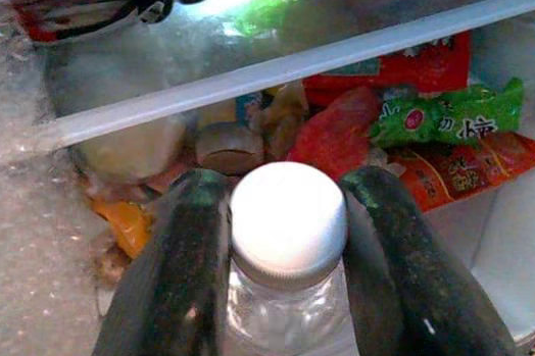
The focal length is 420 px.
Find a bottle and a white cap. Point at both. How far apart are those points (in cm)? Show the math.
Bottle: pixel (307, 302), depth ≈ 10.2 cm
White cap: pixel (289, 224), depth ≈ 8.4 cm
Offset across the image ≈ 2.2 cm
Depth offset = 10.2 - 8.4 = 1.8 cm
Straight-line distance = √(offset across the image² + depth offset²) = √(2.2² + 1.8²) = 2.8 cm
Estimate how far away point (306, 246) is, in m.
0.082
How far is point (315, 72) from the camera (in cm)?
35.8
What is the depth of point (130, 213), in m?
0.434
